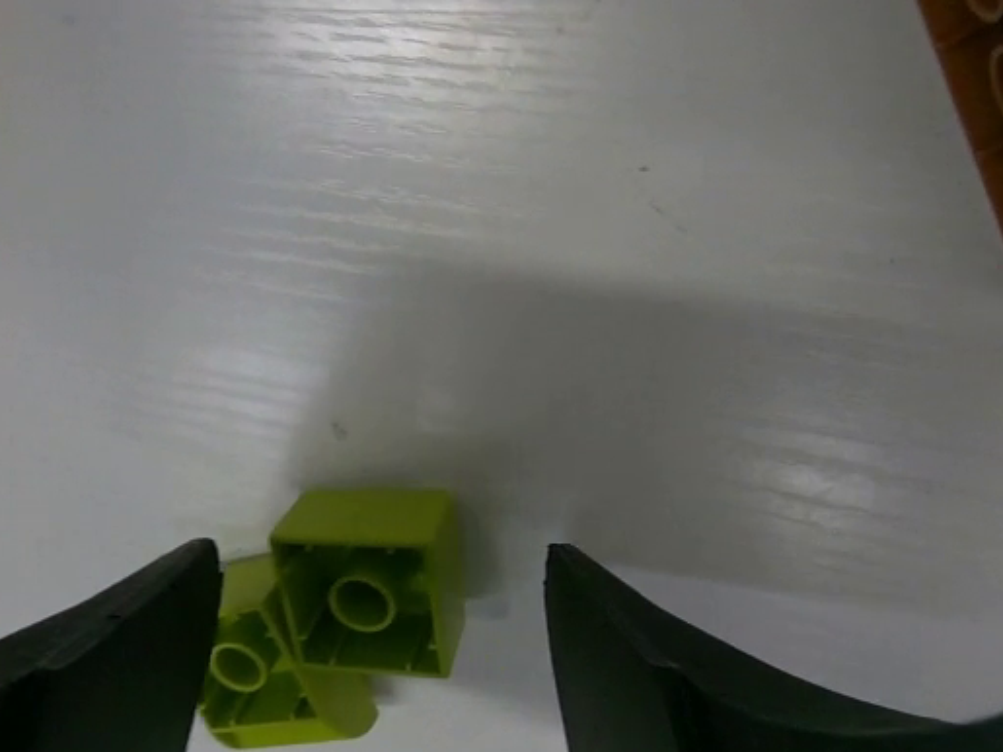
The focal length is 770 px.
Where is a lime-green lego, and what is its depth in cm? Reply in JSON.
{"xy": [367, 560], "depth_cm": 14.5}
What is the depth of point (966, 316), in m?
0.117
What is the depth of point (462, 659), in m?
0.174
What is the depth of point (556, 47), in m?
0.115
